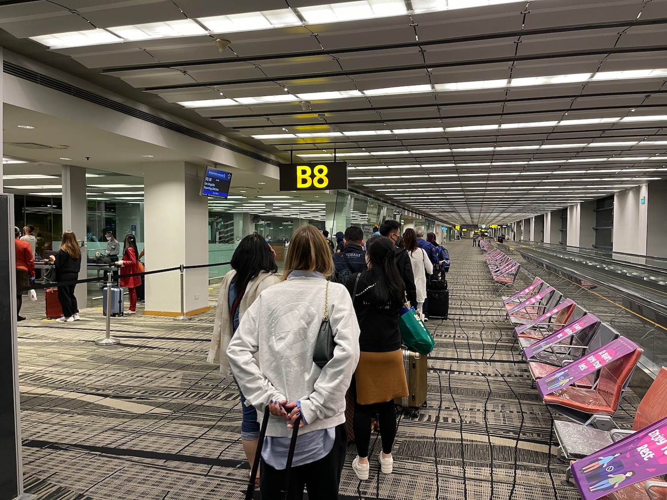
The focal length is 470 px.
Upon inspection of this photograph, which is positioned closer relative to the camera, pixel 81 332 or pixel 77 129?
pixel 77 129

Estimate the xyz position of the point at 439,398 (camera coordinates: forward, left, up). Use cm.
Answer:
(498, -113, -158)

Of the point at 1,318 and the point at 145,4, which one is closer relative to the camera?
the point at 1,318

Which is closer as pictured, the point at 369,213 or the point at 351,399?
the point at 351,399

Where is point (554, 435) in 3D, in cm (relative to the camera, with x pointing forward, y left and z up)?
(408, -192, -161)

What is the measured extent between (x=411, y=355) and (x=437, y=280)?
5381mm

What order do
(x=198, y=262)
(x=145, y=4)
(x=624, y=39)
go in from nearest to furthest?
(x=145, y=4), (x=624, y=39), (x=198, y=262)

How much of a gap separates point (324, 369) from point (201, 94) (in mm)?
6312

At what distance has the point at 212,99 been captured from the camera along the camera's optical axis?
750cm

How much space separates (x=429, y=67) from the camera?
612cm

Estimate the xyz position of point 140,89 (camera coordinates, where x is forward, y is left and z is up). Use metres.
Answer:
(7.22, 2.97, 2.47)

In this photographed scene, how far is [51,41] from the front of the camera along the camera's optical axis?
516 cm

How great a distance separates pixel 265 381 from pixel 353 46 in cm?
453

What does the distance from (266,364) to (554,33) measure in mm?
4998

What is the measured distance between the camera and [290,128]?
31.8 feet

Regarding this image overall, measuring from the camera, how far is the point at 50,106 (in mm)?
6219

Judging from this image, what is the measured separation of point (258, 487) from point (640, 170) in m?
17.2

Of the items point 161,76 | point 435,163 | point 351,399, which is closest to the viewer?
point 351,399

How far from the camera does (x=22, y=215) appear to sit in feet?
57.8

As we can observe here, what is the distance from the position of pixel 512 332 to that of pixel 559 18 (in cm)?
514

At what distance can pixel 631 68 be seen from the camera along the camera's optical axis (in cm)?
617

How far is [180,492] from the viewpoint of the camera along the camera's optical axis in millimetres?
3174

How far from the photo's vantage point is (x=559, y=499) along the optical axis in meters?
3.02
